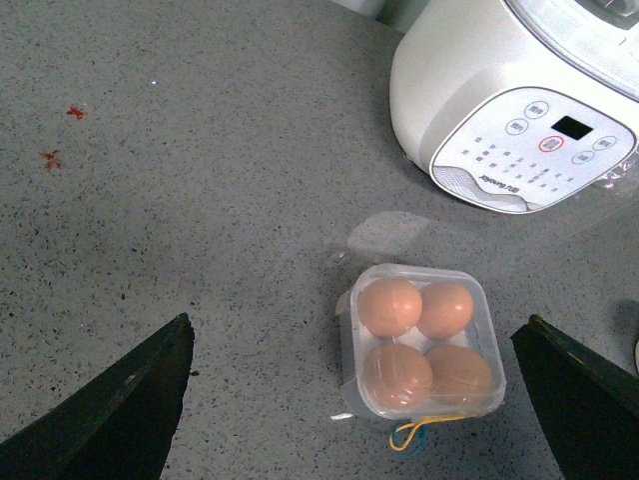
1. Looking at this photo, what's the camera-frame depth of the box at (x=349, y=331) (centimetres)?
27.8
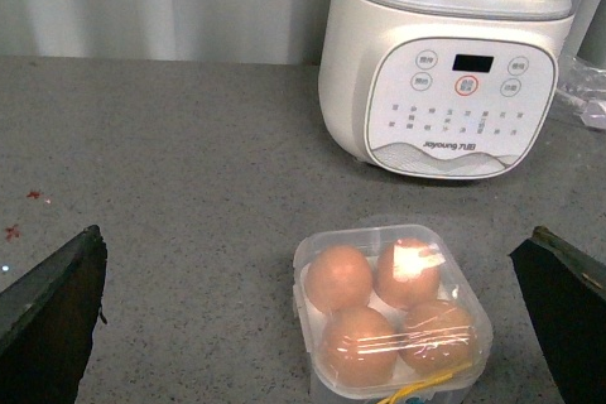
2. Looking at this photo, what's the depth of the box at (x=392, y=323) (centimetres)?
29.4
